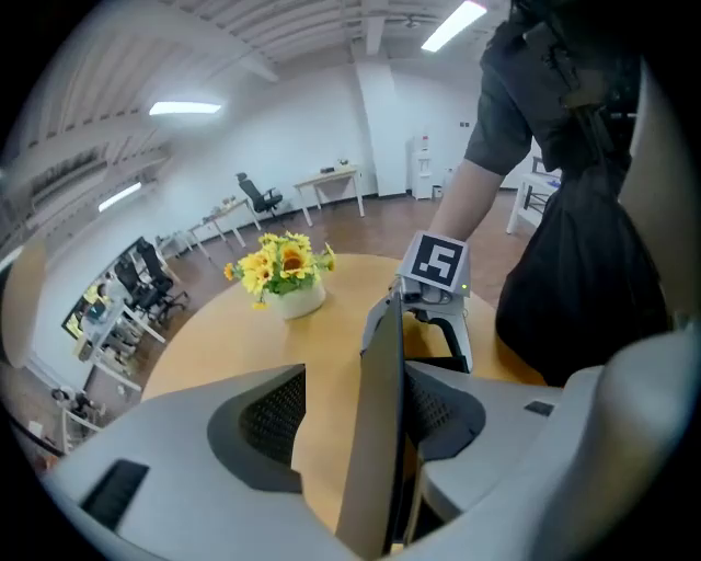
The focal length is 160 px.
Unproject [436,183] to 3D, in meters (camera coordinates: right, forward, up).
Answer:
(1.718, 2.847, 1.833)

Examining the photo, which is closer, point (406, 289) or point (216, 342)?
point (406, 289)

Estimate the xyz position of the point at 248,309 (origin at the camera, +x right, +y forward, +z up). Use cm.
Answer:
(-29.6, 43.1, -10.0)

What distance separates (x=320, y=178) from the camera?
237.6 cm

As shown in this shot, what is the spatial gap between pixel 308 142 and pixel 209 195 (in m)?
2.468

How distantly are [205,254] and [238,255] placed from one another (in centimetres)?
119.4

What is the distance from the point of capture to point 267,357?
1.026 ft

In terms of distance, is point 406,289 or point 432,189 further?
point 432,189

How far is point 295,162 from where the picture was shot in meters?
2.724

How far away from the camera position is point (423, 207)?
2593 mm

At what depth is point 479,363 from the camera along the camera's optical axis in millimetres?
224

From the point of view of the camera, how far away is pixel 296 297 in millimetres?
334

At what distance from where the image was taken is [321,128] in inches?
93.30

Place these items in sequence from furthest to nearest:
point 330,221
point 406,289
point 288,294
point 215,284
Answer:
1. point 330,221
2. point 215,284
3. point 288,294
4. point 406,289

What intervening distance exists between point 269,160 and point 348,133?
61.78 inches

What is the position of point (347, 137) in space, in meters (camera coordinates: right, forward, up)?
(-0.047, 2.507, 2.511)

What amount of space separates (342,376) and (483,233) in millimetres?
2424

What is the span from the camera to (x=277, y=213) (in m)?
3.341

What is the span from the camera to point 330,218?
9.150 feet

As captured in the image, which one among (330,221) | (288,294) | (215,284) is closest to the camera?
(288,294)

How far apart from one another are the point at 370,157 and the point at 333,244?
2060mm

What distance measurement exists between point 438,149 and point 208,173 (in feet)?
15.235
